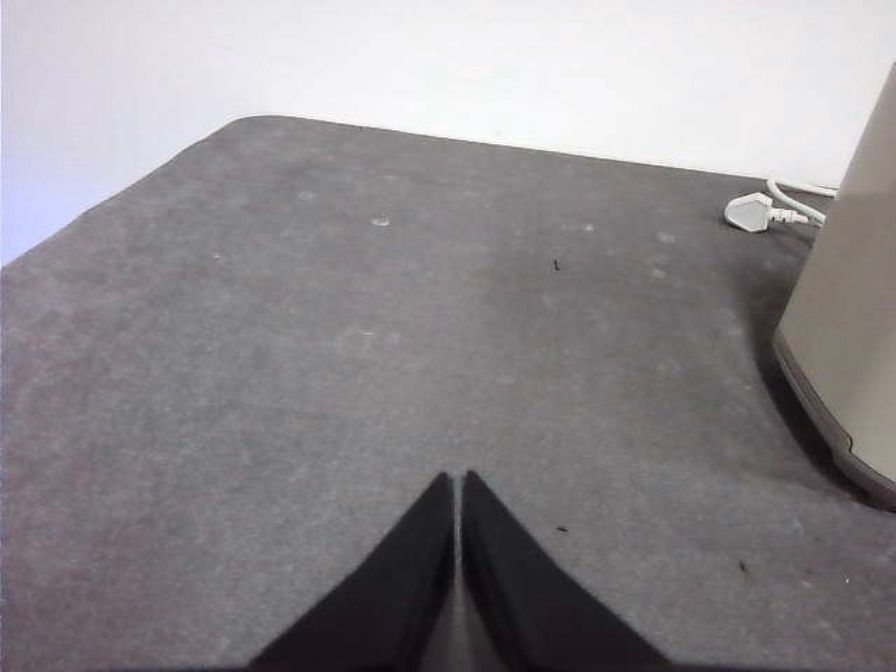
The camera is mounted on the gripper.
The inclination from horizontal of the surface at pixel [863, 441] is 86 degrees.
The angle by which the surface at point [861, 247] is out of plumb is 1 degree.
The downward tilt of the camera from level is 33 degrees.
